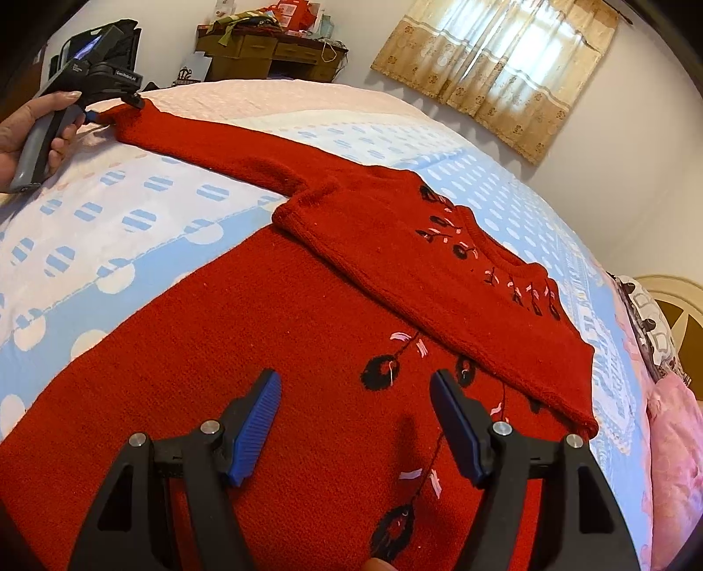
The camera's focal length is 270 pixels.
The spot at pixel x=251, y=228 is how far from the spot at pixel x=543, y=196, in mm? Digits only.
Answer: 2239
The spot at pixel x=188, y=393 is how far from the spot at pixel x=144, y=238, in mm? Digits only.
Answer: 122
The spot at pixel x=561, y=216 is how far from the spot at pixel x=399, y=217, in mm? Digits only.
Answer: 2146
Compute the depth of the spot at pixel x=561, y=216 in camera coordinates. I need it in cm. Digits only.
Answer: 158.7
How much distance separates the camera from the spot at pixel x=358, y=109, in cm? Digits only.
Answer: 56.9
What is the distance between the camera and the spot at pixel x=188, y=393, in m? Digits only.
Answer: 0.098
